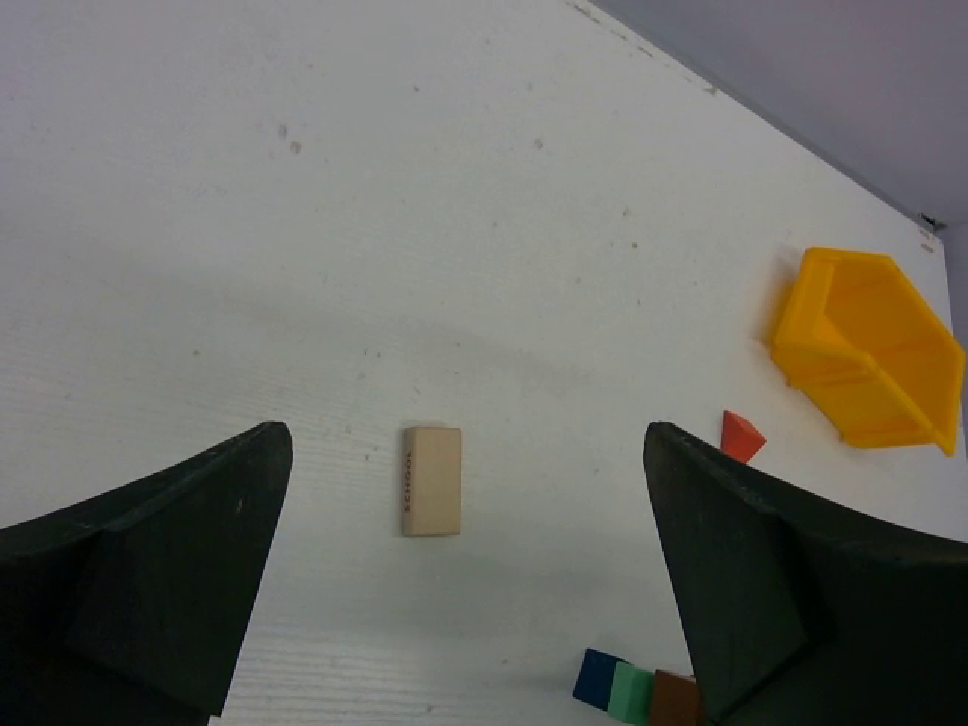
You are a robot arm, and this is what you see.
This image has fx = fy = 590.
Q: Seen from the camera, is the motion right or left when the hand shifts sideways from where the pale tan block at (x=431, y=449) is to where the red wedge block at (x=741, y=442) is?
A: right
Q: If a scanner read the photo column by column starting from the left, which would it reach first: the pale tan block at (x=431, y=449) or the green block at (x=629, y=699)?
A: the pale tan block
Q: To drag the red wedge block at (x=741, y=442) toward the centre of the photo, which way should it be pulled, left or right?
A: left
